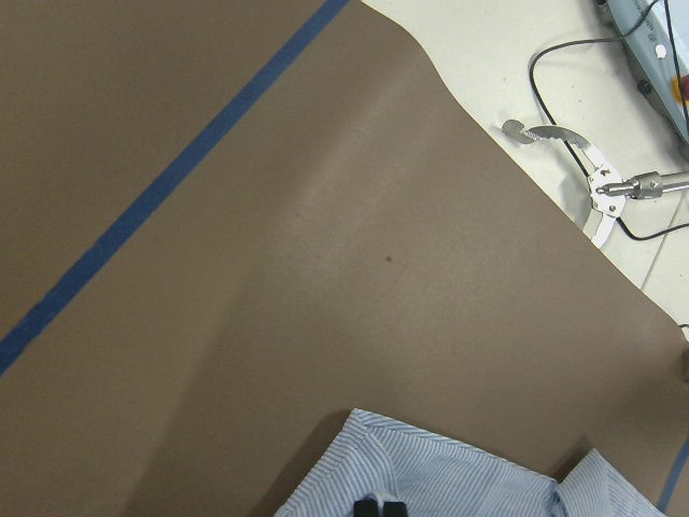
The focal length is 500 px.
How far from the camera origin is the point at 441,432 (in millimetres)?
296

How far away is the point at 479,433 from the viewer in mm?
306

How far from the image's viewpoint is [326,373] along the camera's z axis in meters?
0.273

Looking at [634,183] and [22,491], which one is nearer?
[22,491]

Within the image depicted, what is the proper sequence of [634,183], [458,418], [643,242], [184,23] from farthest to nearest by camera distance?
1. [643,242]
2. [634,183]
3. [458,418]
4. [184,23]

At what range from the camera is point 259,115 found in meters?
0.276

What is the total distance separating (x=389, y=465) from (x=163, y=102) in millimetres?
224

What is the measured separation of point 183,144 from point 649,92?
0.543m

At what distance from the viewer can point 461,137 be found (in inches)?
12.93

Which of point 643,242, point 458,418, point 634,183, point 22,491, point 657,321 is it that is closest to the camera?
point 22,491

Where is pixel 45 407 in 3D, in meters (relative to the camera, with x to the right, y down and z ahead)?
(-0.132, 0.065, 0.221)

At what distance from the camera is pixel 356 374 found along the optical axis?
0.917 ft

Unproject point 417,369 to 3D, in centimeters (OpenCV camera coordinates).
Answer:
(4.2, 6.4, 29.5)

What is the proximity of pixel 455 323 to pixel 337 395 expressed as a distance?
0.288 feet

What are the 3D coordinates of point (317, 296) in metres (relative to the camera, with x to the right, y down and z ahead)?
(-0.015, 0.019, 0.276)

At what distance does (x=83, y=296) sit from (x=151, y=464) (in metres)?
0.085

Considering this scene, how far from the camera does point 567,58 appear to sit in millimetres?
532

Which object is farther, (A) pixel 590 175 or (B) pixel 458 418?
(A) pixel 590 175

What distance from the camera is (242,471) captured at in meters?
0.250

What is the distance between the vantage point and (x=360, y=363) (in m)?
0.281

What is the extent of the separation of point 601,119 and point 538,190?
0.858ft

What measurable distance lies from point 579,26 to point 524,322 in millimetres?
393

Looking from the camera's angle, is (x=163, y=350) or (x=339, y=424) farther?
(x=339, y=424)
